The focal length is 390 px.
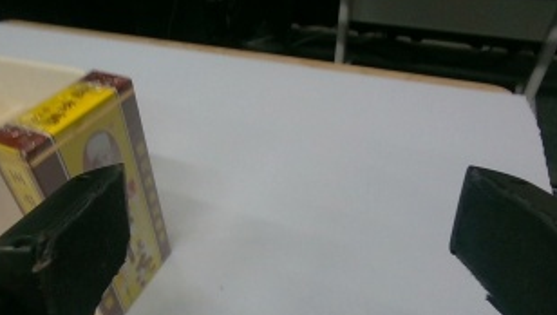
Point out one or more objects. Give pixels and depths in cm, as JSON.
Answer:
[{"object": "small box", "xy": [89, 154], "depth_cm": 15.6}]

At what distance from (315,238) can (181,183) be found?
4.39 inches

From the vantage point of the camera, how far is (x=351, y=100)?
39.8 cm

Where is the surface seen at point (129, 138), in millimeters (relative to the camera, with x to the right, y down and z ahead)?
(-69, -9, 176)

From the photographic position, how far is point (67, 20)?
1.130 metres

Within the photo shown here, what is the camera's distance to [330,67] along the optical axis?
1.592ft

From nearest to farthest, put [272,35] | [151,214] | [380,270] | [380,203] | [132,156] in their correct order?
[132,156] < [151,214] < [380,270] < [380,203] < [272,35]

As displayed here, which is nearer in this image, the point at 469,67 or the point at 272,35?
the point at 469,67

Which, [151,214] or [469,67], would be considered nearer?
[151,214]

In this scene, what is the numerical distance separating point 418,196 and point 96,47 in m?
0.448

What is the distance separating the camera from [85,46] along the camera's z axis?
51.9 centimetres

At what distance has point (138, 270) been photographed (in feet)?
0.700

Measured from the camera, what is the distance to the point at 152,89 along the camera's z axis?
16.51 inches

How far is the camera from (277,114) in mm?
378

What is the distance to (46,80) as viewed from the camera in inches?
10.09

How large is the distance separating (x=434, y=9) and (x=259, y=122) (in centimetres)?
153.3

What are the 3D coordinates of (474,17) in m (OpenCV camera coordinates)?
(0.765, -0.549, 1.606)

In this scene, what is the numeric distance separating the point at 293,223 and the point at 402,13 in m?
1.639
